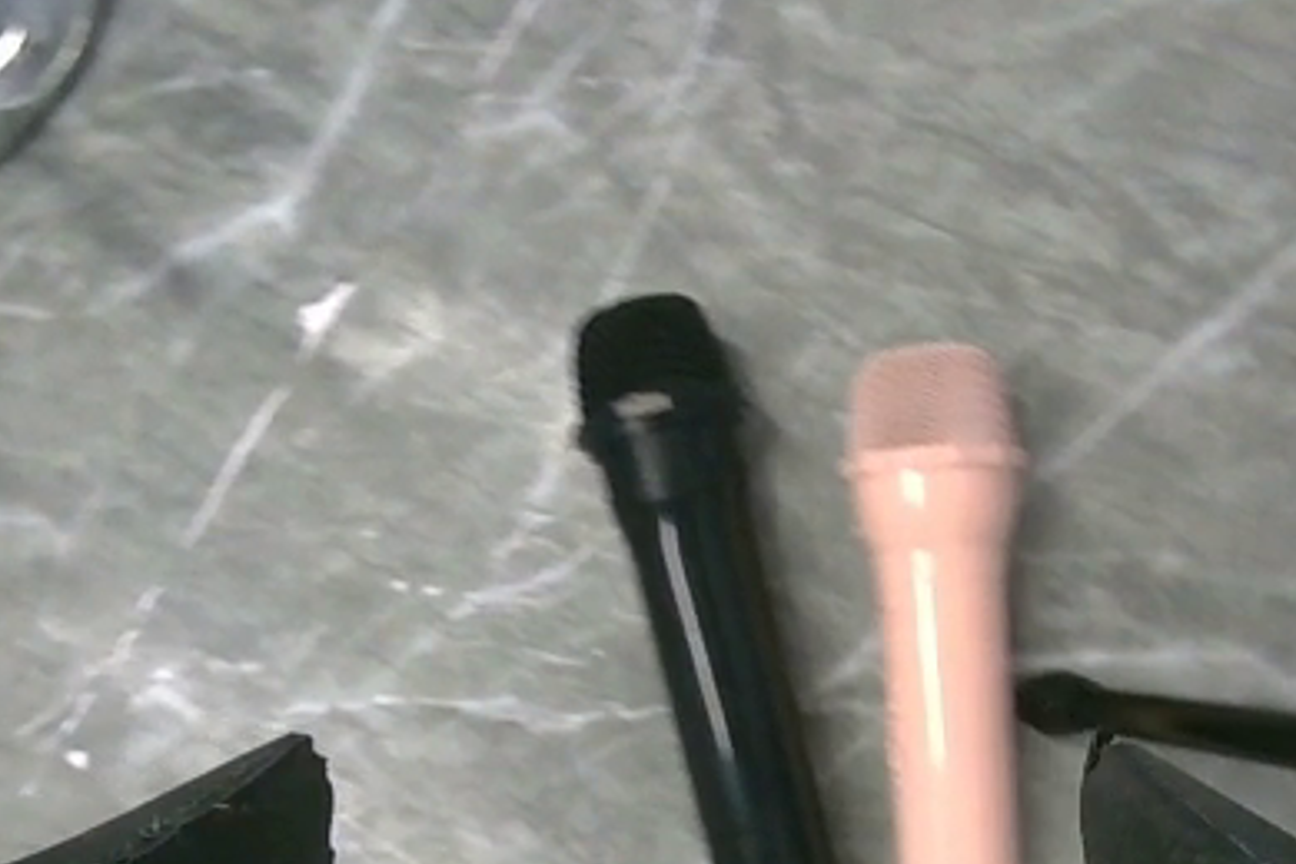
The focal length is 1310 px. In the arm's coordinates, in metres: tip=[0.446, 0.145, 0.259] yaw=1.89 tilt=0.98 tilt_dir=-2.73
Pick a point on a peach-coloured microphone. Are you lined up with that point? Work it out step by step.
Peach-coloured microphone: pixel (935, 466)
Going straight down, the gripper lands at: (848, 752)
Gap right in the image ~ 0.026 m
Gap up in the image ~ 0.075 m
Image right, in the arm's axes = (cos(yaw), sin(yaw)) = (cos(1.89), sin(1.89)) = (-0.314, 0.949)
Image up, in the arm's axes = (-sin(yaw), cos(yaw)) = (-0.949, -0.314)
Move = gap right * image right + gap up * image up = 0.026 * (-0.314, 0.949) + 0.075 * (-0.949, -0.314) = (-0.079, 0.001) m
Target = tip + move = (0.446, 0.145) + (-0.079, 0.001) = (0.367, 0.146) m
Distance to move = sqrt((-0.079)**2 + 0.001**2) = 0.079 m
Lined up (within 0.02 m)? 0.079 >= 0.02, so no
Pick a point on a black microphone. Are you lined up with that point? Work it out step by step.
Black microphone: pixel (662, 400)
Going straight down, the gripper lands at: (848, 752)
Gap right in the image ~ -0.046 m
Gap up in the image ~ 0.094 m
Image right, in the arm's axes = (cos(yaw), sin(yaw)) = (cos(1.89), sin(1.89)) = (-0.314, 0.949)
Image up, in the arm's axes = (-sin(yaw), cos(yaw)) = (-0.949, -0.314)
Move = gap right * image right + gap up * image up = -0.046 * (-0.314, 0.949) + 0.094 * (-0.949, -0.314) = (-0.075, -0.073) m
Target = tip + move = (0.446, 0.145) + (-0.075, -0.073) = (0.371, 0.072) m
Distance to move = sqrt((-0.075)**2 + (-0.073)**2) = 0.105 m
Lined up (within 0.02 m)? 0.105 >= 0.02, so no
